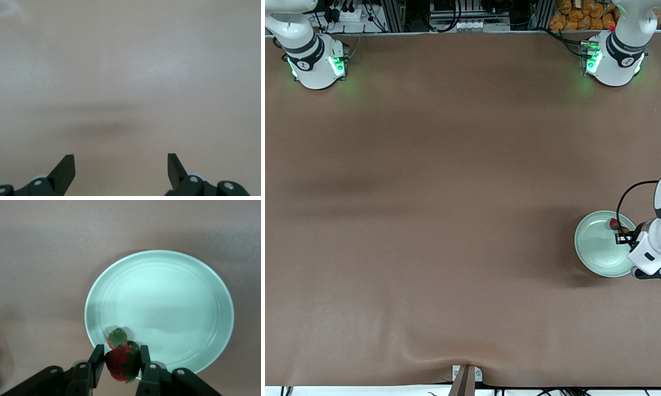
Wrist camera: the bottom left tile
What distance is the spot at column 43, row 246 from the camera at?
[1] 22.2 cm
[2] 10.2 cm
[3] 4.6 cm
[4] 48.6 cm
[1] 22.2 cm
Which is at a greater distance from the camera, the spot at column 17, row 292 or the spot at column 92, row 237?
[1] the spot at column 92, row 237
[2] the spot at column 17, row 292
[2] the spot at column 17, row 292
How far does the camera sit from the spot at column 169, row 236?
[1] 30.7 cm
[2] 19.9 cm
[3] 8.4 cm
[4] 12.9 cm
[2] 19.9 cm
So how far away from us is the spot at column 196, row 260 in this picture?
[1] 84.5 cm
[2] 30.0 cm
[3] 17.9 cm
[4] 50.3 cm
[3] 17.9 cm
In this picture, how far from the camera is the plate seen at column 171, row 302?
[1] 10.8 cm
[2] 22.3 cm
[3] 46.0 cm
[2] 22.3 cm
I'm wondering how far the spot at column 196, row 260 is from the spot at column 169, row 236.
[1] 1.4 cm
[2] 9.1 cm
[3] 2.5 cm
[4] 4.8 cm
[4] 4.8 cm
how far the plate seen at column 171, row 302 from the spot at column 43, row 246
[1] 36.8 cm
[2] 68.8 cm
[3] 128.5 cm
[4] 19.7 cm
[4] 19.7 cm
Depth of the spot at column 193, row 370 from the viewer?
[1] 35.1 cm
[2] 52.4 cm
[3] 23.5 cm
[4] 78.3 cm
[3] 23.5 cm
